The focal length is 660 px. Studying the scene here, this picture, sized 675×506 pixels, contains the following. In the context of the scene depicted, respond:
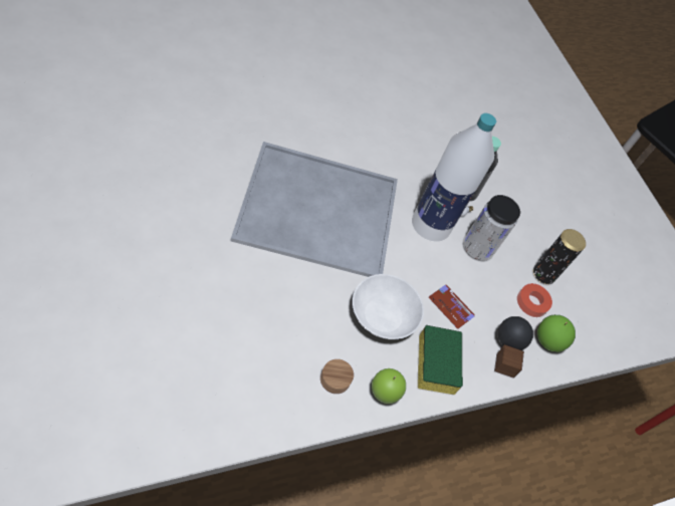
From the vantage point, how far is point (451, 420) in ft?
6.754

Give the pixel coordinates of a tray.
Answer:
(316, 211)

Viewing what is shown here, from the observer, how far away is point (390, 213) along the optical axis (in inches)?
53.82

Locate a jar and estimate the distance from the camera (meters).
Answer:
(491, 227), 1.270 meters

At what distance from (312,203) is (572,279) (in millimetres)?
572

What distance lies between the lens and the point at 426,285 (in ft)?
4.257

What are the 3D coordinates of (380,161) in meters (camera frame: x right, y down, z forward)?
(0.094, -0.203, 1.460)

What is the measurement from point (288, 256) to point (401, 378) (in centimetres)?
32.6

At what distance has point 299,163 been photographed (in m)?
1.403

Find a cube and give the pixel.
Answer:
[509, 361]

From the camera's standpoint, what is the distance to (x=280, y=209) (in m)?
1.325

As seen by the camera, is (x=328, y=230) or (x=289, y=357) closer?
(x=289, y=357)

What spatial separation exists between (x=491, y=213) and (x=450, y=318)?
21.7cm

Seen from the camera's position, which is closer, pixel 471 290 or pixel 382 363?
pixel 382 363

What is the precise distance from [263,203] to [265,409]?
423mm

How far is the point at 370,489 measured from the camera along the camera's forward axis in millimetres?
1889

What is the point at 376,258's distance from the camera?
1305 mm

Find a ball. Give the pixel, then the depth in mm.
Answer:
(515,332), 1204 mm

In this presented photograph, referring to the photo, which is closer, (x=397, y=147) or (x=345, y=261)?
(x=345, y=261)

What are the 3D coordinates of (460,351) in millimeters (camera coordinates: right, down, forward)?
(221, 178, 1183)

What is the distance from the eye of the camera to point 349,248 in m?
1.305
